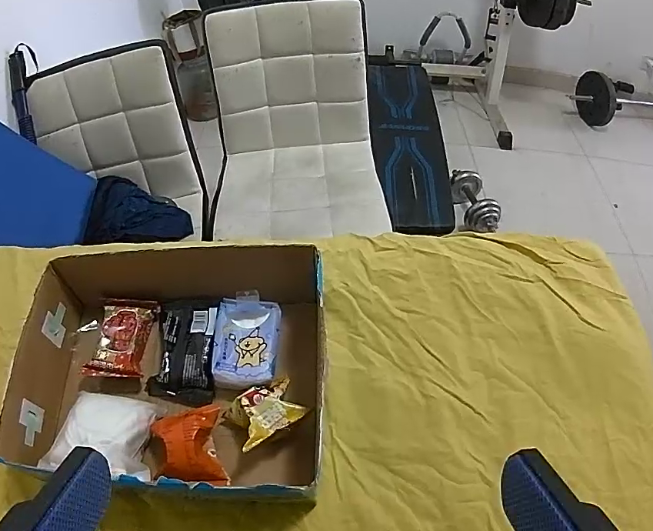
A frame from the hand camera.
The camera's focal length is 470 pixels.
Between the pale blue packet located at x=247, y=350 and the red packet located at x=120, y=336, what's the distance? Reply in plain English. Straight-line distance, the pale blue packet located at x=247, y=350 to the red packet located at x=120, y=336: 15 cm.
quick q: the white bag located at x=101, y=429 farther from cam than the yellow cloth located at x=462, y=379? Write 1 for yes and 0 for no. 0
depth from camera for the black packet located at x=185, y=348
Reply in plain English. Looking through the camera, the black packet located at x=185, y=348 is about 50 cm away.
Please give distance of the yellow cloth located at x=462, y=379 from point x=418, y=111. Reply in plain English. A straight line from the yellow cloth located at x=462, y=379 to point x=418, y=111 would be 142 cm long.
Is the cardboard box located at x=31, y=363 in excess of 20 cm from the lens? Write 1 for yes and 0 for no. 1
Point x=262, y=115 farther than the red packet located at x=120, y=336 by? Reply in plain English. Along the optical axis, point x=262, y=115 is offset behind the red packet located at x=120, y=336 by 66 cm.
How much farther away does point x=350, y=395 sit than the orange packet located at x=189, y=444? Reply in plain English. The front-to-back separation from the orange packet located at x=189, y=444 back to point x=350, y=395 is 8 cm.
Which of the pale blue packet located at x=247, y=350 or point x=279, y=491 is the shorter distance from the camera? Reply in plain English. In this photo, of the pale blue packet located at x=247, y=350 and point x=279, y=491, the one closer to the camera is point x=279, y=491.
